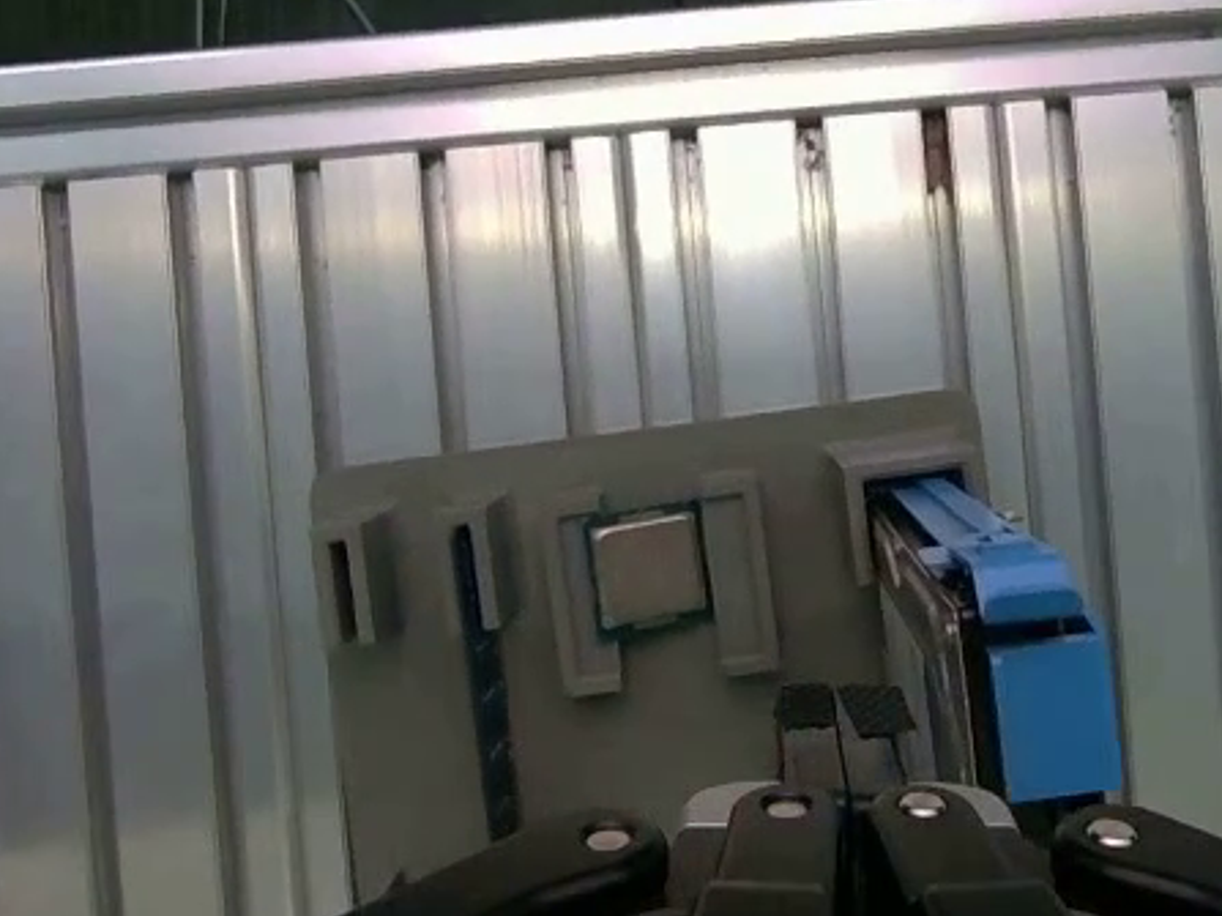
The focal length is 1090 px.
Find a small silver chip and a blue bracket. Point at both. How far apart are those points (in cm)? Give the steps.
Small silver chip: pixel (646, 556), depth ≈ 32.2 cm
Blue bracket: pixel (1053, 687), depth ≈ 18.2 cm
Difference across the image ≈ 8.4 cm
Depth difference = 32.2 - 18.2 = 14.0 cm
Distance = √(difference across the image² + depth difference²) = √(8.4² + 14.0²) = 16.3 cm
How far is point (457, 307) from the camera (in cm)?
34.3
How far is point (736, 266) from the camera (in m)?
0.344
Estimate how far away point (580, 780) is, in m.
0.329
